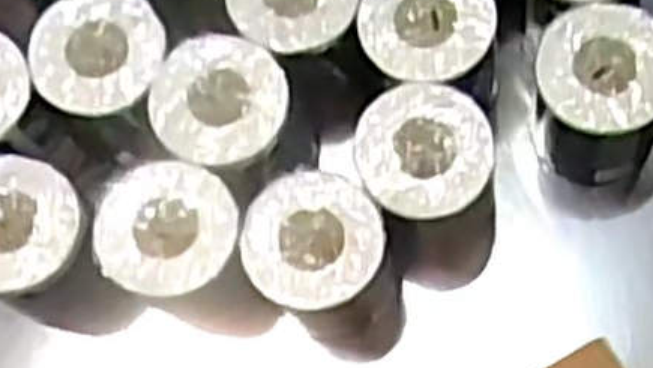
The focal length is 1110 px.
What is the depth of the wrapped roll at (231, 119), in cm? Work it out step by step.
Endpoints: (180, 42), (266, 184)
True size ≈ 12.0 cm
Size in the image = √((266 − 180)² + (184 − 42)²) = 166 px
Depth = focal length × true size / size in the image = 1110 × 12.0 / 166 = 80.2 cm
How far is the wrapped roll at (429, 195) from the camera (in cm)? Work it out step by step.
Endpoints: (428, 83), (428, 288)
True size ≈ 15.0 cm
Size in the image = 288 − 83 = 205 px
Depth = focal length × true size / size in the image = 1110 × 15.0 / 205 = 81.2 cm
